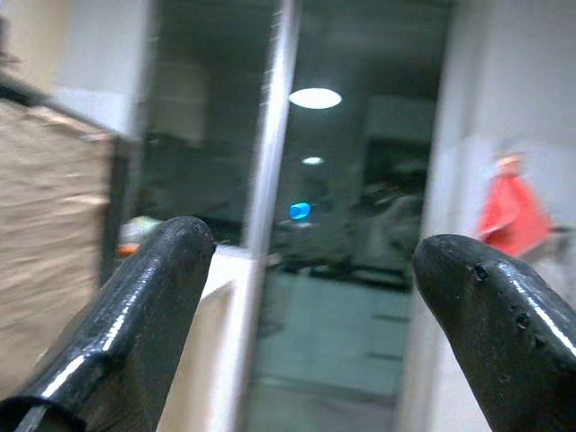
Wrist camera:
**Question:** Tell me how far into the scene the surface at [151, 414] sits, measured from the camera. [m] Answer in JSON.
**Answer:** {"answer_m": 0.069}

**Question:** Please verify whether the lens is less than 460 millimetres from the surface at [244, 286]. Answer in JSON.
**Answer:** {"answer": false}

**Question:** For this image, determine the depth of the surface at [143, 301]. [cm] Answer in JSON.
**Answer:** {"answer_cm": 6.4}

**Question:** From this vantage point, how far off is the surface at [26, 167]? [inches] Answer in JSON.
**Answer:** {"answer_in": 15.3}

